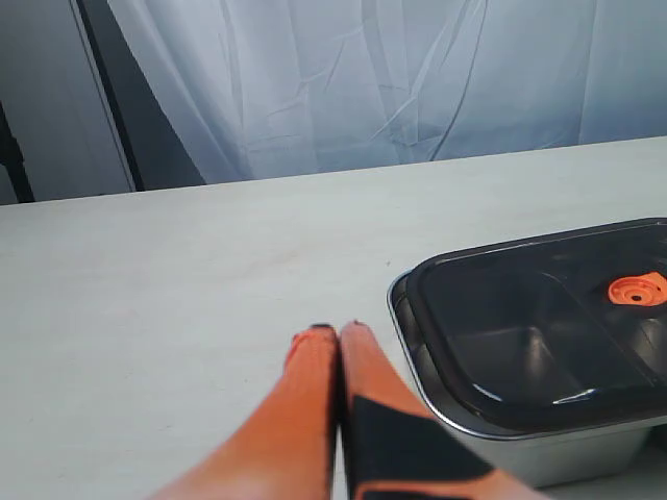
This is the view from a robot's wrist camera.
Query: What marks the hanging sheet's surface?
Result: Creases and folds
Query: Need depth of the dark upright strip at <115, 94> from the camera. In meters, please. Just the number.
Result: 0.903
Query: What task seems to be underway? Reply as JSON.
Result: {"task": "unclear, possibly handling a container", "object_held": null}
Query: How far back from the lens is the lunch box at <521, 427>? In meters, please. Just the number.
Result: 0.244
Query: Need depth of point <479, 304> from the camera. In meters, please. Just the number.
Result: 0.326
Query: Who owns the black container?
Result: The photo doesn't show who owns it, so I can't tell.
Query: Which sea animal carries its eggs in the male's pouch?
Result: The seahorse
